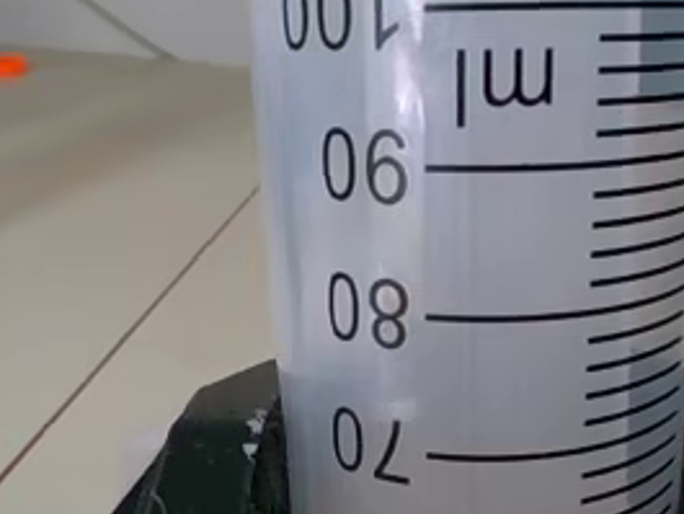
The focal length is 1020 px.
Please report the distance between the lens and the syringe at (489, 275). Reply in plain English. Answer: 6.9 cm or so.
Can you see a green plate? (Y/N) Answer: N
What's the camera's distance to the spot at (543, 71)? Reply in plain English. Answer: The depth is 6.6 cm.
